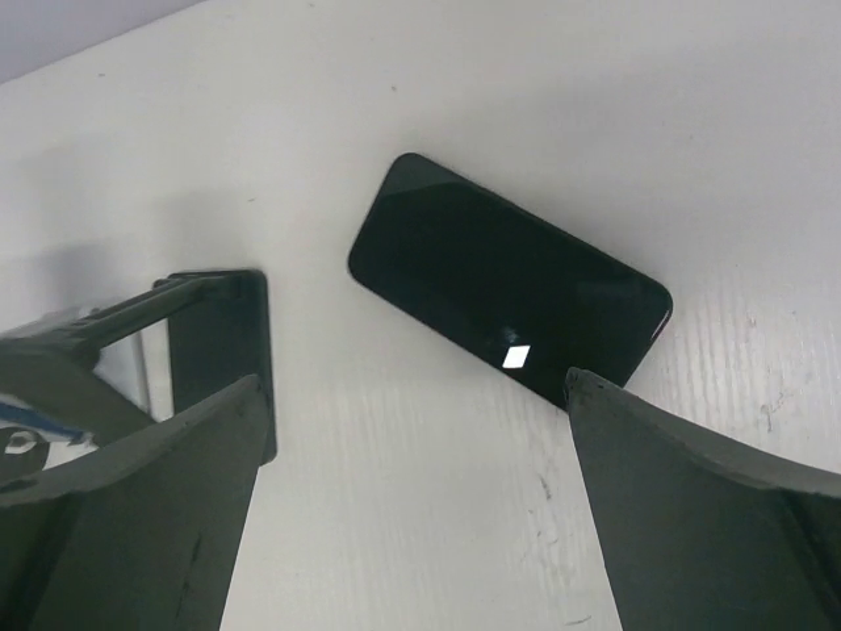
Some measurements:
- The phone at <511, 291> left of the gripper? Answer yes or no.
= no
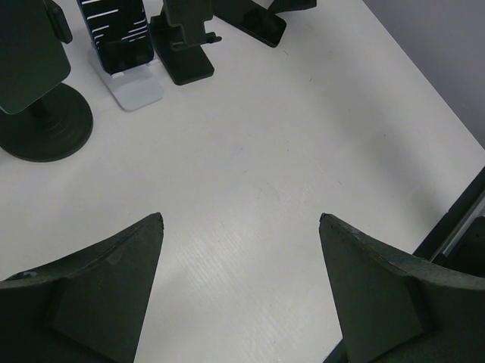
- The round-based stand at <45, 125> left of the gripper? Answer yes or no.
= yes
